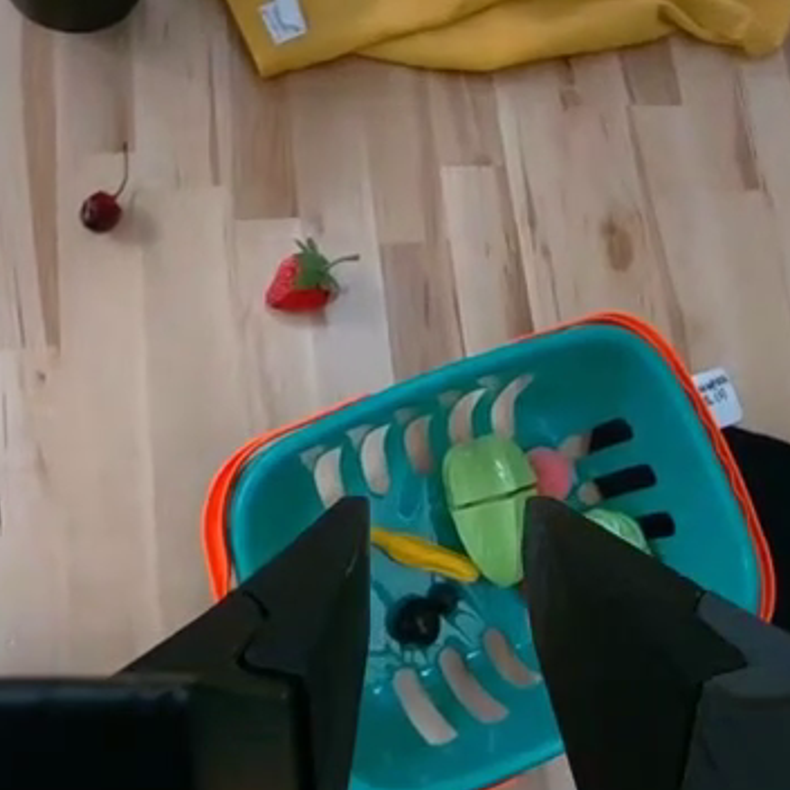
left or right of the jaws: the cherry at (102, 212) The cherry at (102, 212)? left.
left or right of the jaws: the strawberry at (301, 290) The strawberry at (301, 290)? left.
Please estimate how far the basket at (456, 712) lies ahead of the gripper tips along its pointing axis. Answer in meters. Close to 0.185 meters.
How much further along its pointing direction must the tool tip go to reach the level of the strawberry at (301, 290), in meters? 0.293 meters ahead.
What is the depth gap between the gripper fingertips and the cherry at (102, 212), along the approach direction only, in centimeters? 30.8 centimeters along the approach axis.
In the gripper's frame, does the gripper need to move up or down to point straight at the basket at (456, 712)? Shift down.
